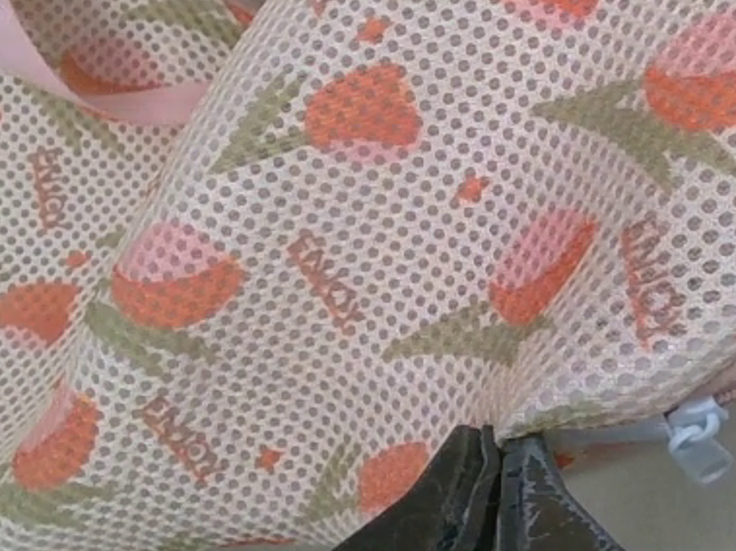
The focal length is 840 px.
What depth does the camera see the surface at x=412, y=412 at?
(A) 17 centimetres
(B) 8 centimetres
(A)
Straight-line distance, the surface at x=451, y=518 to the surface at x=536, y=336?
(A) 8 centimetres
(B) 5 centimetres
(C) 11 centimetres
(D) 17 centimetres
(B)
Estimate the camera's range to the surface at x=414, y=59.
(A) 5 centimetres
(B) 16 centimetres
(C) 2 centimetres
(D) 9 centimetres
(B)
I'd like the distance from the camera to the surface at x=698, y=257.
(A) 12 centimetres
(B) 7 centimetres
(A)
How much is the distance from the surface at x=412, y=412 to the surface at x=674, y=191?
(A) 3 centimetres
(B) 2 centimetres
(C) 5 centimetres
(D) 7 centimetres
(D)
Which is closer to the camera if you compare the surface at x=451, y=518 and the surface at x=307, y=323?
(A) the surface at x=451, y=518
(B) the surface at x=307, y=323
(A)
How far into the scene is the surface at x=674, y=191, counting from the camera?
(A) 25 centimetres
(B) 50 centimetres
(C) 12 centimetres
(C)
